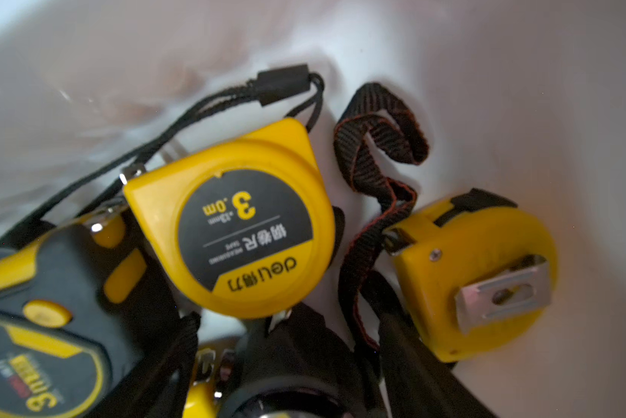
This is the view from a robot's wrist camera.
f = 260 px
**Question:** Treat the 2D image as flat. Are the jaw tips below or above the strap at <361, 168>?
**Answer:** The jaw tips appear below the strap at <361, 168> in the 2D image.

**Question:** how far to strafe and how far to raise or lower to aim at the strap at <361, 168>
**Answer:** Translate 2.8 centimetres right and 4.8 centimetres up.

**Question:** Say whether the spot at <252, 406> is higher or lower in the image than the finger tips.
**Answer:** In the image, the spot at <252, 406> appears lower than the finger tips.

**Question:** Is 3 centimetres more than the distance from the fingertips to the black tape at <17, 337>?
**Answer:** no

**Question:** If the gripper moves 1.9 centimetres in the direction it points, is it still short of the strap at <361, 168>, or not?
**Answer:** yes

